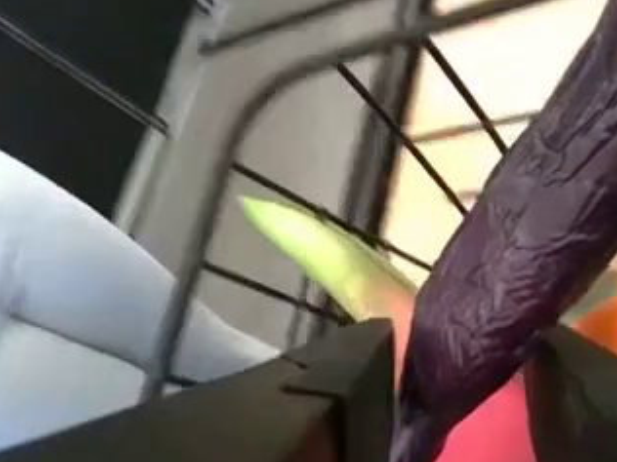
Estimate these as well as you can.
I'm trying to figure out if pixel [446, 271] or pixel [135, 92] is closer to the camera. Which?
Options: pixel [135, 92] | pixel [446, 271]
pixel [446, 271]
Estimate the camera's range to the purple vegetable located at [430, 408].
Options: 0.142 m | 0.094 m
0.094 m
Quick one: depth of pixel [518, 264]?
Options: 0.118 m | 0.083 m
0.083 m
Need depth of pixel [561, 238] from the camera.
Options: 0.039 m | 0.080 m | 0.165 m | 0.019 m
0.080 m
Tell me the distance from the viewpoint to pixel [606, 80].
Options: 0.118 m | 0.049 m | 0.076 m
0.076 m
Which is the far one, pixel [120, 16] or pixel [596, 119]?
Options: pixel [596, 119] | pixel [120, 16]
pixel [120, 16]
